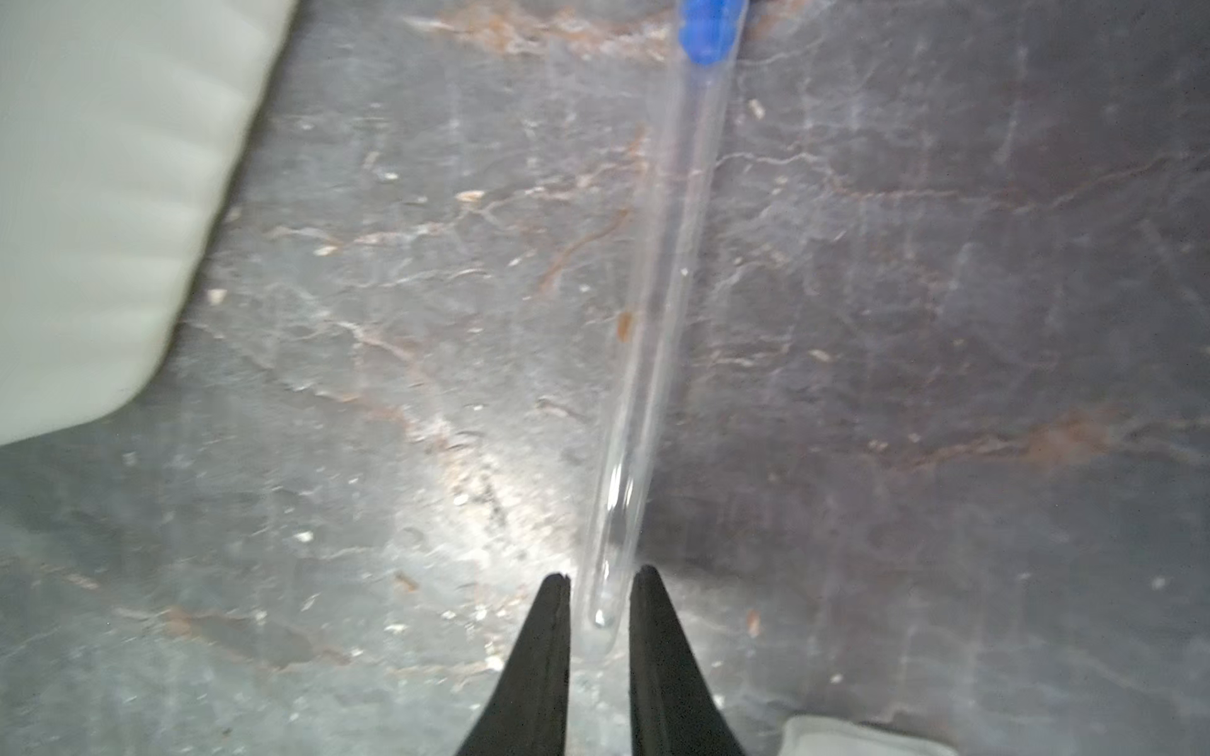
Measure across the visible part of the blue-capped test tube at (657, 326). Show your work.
Actual span ≈ 1.7 cm
Opposite edges: (618, 318), (681, 331)
Span in pixels = √((681 − 618)² + (331 − 318)²) = 64 px
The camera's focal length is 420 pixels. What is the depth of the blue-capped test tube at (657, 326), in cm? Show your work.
Distance = focal length × actual span ÷ span in pixels = 420 × 1.7 ÷ 64 = 11.2 cm
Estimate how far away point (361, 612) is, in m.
0.137
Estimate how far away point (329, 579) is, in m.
0.138
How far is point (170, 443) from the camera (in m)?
0.144
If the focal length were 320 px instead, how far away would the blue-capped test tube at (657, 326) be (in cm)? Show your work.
Distance = focal length × actual span ÷ span in pixels = 320 × 1.7 ÷ 64 = 8.5 cm
